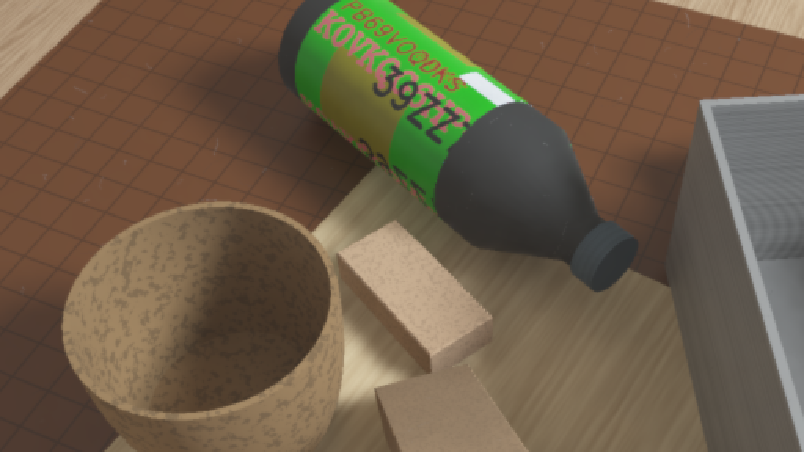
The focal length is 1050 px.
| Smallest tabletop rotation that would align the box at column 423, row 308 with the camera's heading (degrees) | 31 |
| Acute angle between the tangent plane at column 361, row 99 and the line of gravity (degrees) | 34 |
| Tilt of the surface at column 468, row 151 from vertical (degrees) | 55 |
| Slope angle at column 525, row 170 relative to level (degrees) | 32 |
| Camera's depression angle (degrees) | 48 |
